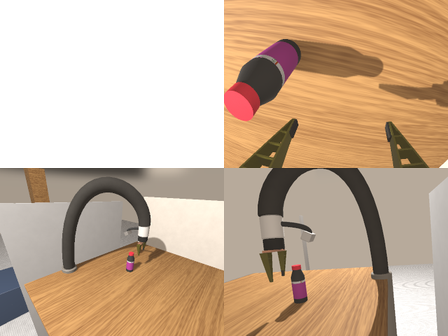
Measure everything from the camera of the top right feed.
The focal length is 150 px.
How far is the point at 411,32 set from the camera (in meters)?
0.181

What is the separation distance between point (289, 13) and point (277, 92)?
4.25 inches

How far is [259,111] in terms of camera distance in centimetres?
26.8

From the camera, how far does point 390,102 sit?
0.240 m

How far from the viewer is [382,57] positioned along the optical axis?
0.202 m

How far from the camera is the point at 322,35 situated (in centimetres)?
19.2

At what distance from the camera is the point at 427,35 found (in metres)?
0.180

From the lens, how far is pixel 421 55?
0.196 meters

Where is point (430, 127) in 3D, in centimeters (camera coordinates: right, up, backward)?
(19.8, -9.4, -26.9)

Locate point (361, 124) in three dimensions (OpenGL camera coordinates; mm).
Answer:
(45, -75, -268)

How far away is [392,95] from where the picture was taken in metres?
0.233

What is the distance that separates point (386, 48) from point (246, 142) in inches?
15.33

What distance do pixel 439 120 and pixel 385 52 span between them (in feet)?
0.646

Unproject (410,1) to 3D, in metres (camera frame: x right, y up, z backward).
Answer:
(0.095, 0.108, -0.160)

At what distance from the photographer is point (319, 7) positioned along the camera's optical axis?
0.572ft
